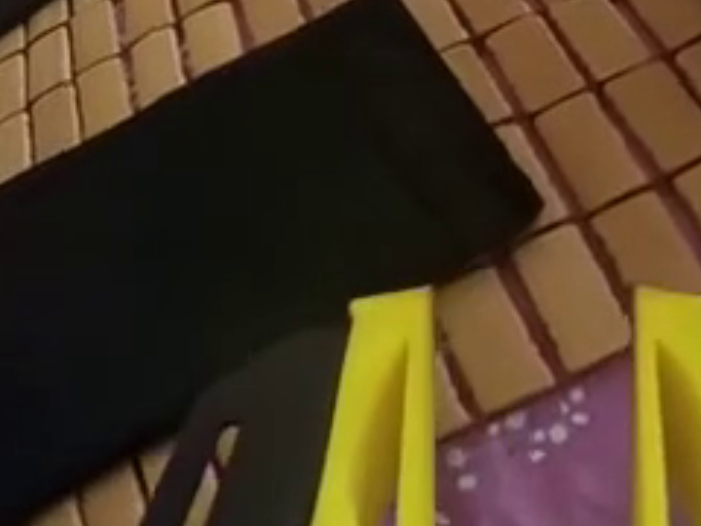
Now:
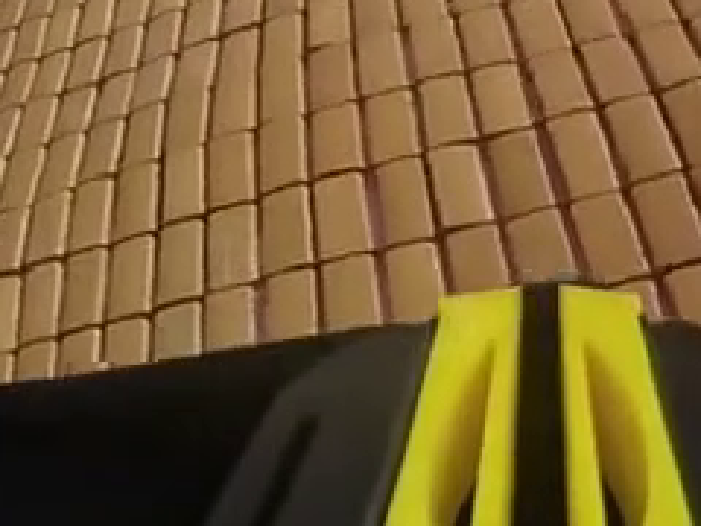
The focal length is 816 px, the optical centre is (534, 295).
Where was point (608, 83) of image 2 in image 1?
out of view
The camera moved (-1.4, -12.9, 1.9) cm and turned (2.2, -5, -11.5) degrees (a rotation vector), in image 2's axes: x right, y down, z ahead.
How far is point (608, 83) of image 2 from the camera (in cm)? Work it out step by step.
Match in image 1: out of view, so can't triangulate
Depth ≈ 30.2 cm
